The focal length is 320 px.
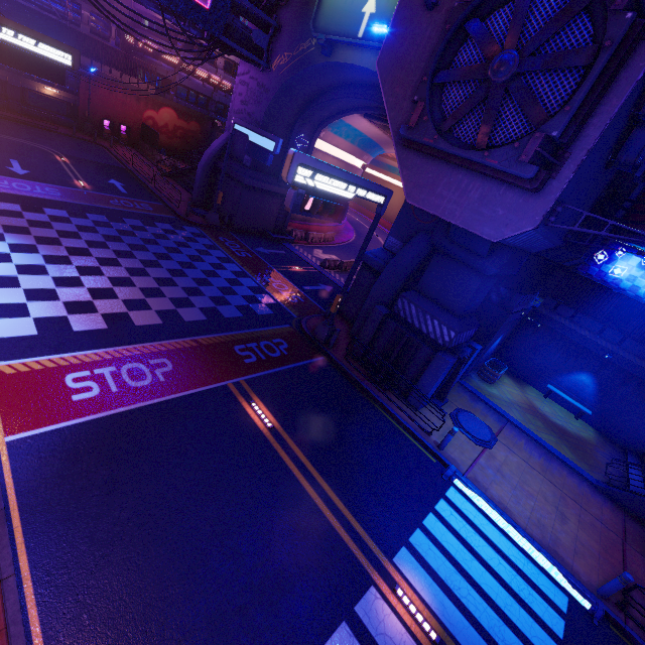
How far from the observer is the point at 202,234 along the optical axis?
22.2 metres

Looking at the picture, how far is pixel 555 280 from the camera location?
2508 cm

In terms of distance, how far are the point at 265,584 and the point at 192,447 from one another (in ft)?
11.8

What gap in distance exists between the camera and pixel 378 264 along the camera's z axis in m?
16.6

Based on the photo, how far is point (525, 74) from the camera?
7.77 m

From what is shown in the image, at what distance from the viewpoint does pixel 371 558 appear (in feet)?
25.6

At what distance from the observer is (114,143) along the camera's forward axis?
115ft

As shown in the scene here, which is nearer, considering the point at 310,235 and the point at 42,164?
the point at 42,164

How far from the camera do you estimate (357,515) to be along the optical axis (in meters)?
8.64

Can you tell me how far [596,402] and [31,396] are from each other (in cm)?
2534

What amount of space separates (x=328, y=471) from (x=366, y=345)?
257 inches

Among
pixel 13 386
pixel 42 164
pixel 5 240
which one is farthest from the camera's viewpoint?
pixel 42 164

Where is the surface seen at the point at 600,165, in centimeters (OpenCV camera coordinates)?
(798, -451, 927)

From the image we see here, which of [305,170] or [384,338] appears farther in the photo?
[384,338]

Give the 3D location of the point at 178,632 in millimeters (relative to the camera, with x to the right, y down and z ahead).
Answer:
(-2458, 5304, 5520)

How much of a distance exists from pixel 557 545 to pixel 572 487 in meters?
4.08

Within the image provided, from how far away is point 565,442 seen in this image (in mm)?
15883

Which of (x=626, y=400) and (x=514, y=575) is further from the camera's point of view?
(x=626, y=400)

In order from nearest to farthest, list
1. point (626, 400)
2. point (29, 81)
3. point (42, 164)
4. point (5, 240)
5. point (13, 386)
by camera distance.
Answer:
point (13, 386) → point (5, 240) → point (626, 400) → point (42, 164) → point (29, 81)

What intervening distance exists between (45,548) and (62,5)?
141ft

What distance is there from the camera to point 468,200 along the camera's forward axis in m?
9.40

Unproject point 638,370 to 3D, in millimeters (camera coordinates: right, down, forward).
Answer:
(16792, 2544, 17141)

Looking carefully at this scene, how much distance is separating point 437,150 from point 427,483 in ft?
33.6
